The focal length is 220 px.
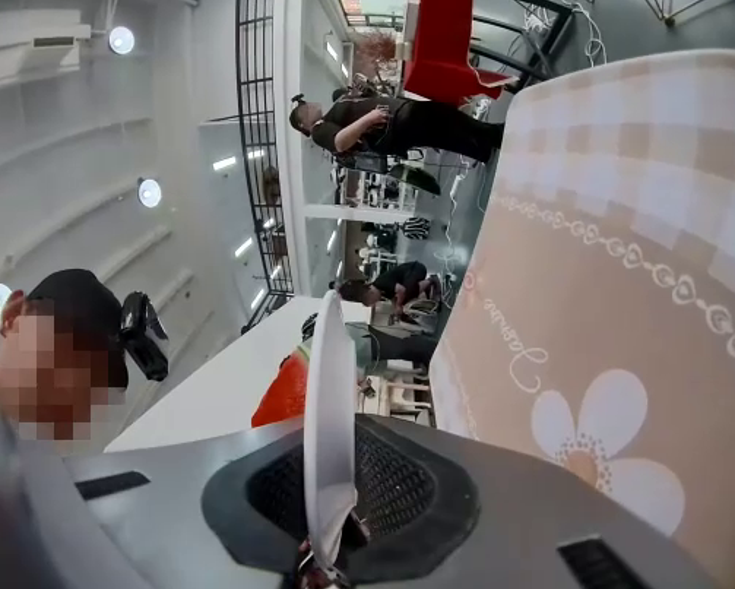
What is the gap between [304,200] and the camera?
4.39 meters

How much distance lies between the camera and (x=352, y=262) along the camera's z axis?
9722 mm

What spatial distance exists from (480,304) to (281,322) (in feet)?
10.91

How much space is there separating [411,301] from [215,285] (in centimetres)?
655.8

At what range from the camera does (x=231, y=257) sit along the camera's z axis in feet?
20.03

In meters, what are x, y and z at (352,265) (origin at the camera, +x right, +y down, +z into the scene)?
(-0.643, -1.314, 9.789)

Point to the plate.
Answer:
(329, 379)

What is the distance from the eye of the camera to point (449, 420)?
0.40 meters

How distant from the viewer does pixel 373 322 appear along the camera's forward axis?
8.988ft

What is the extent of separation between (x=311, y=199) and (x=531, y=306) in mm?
5308

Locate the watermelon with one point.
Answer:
(276, 393)

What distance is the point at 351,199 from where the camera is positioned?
4756mm

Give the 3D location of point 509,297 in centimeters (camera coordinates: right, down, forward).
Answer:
(19.9, 0.3, 28.5)

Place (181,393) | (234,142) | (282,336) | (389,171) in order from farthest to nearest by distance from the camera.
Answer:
(234,142), (282,336), (181,393), (389,171)

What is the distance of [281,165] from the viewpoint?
12.773ft

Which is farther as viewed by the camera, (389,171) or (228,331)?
(228,331)

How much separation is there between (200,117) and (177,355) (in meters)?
6.40

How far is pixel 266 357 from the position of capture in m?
2.73

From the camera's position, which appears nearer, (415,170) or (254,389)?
(415,170)
